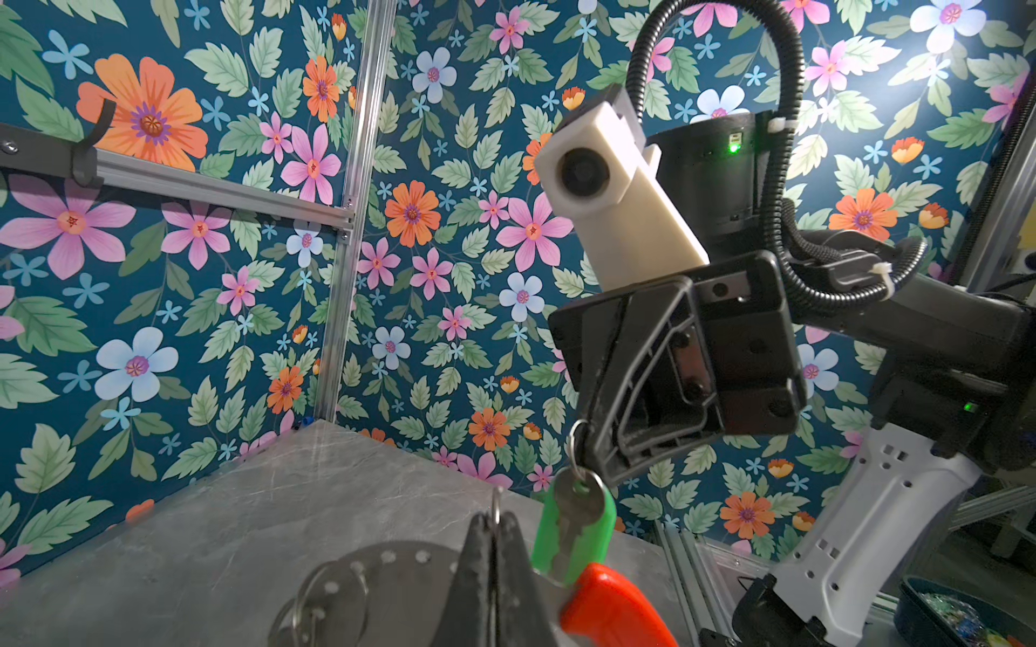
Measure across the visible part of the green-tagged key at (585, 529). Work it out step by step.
Physical span ~ 2.1 cm
Endpoints: (541, 519), (610, 535)
Span in the image = sqrt((610 - 541)**2 + (535 - 519)**2) = 71 px
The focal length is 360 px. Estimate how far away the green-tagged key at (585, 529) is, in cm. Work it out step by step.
Distance from the camera = focal length * physical span / span in the image = 360 * 2.1 / 71 = 10.6 cm
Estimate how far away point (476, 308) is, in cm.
72.8
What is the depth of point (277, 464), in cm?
60.6
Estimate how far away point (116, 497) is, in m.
0.451
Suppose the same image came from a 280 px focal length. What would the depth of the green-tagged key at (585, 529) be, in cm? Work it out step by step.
Distance from the camera = focal length * physical span / span in the image = 280 * 2.1 / 71 = 8.3 cm
